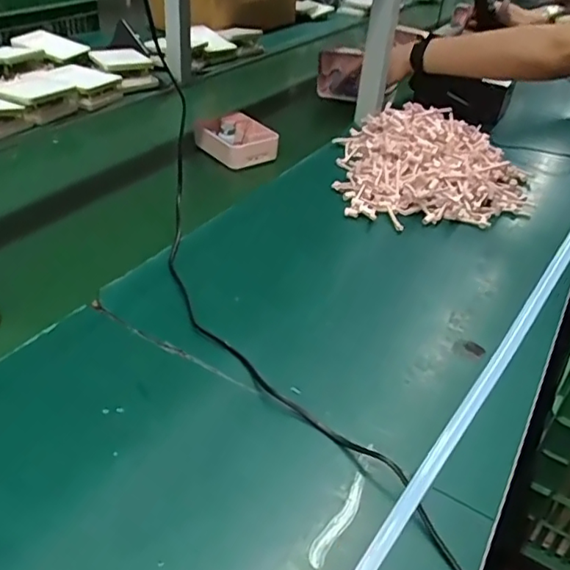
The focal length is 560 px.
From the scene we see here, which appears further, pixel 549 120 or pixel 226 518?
pixel 549 120

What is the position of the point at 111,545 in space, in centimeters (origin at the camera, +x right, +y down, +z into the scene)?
(-12.1, 18.2, 39.4)

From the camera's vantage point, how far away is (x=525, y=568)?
30.89 inches

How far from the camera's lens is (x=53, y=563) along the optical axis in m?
0.380

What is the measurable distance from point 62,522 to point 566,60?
0.951 meters

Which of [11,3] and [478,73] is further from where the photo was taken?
[11,3]

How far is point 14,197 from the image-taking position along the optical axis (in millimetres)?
903

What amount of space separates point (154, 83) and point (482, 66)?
0.633 metres

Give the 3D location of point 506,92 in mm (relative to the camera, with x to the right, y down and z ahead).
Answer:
(435, -379, 1110)

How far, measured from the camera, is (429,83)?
109.1cm

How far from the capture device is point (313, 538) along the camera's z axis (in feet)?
1.360

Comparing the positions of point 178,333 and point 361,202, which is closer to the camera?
point 178,333

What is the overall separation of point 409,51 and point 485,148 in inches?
10.85

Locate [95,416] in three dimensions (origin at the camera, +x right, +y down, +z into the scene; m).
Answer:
(-0.162, 0.112, 0.484)

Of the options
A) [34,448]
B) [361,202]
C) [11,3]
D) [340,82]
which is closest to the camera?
[34,448]

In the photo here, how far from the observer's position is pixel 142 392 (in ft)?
1.671

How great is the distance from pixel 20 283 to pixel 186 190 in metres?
0.330

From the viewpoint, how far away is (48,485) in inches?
16.62

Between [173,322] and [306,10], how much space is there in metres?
1.529

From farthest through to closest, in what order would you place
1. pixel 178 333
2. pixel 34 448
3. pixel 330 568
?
pixel 178 333
pixel 34 448
pixel 330 568

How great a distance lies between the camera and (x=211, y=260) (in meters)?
0.651

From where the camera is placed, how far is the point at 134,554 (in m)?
0.392

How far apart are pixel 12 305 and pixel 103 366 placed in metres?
0.545
